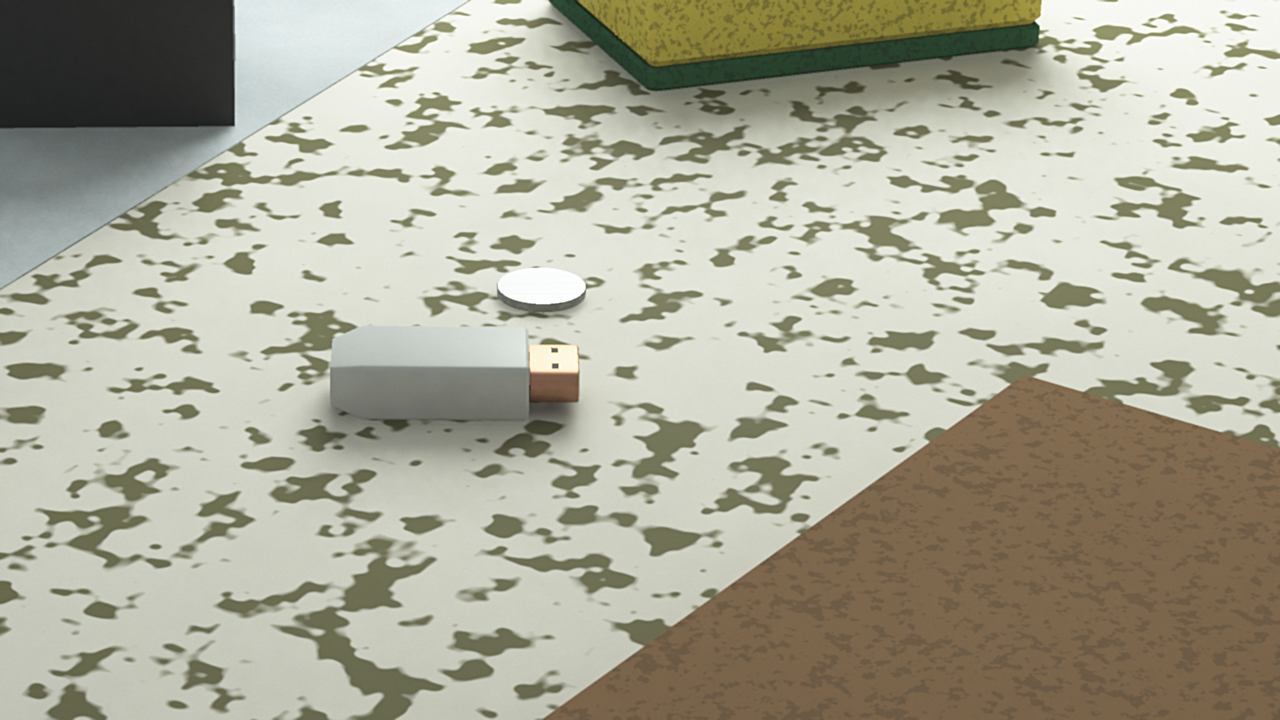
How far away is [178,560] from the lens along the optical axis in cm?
65.6

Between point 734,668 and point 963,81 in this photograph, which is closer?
point 734,668

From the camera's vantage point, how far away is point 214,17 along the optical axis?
2.745 ft

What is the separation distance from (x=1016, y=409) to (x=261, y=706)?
15.5cm

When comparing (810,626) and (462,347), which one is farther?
(462,347)

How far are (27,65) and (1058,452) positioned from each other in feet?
0.962

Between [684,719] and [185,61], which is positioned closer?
[684,719]

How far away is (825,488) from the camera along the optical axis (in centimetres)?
69.0

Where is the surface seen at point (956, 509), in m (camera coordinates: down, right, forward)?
(0.026, 0.055, 0.635)

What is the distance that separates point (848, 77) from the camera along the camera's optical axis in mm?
891

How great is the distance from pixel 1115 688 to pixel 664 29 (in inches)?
12.85

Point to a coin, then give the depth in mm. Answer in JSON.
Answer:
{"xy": [541, 290], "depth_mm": 764}

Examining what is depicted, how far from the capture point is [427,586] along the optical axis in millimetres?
650

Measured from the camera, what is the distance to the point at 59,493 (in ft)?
2.225

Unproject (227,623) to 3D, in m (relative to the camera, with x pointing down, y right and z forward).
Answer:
(0.046, -0.072, 0.636)

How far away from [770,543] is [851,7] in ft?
0.826

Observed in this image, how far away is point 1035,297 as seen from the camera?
774 mm

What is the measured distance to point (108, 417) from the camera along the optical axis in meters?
0.708
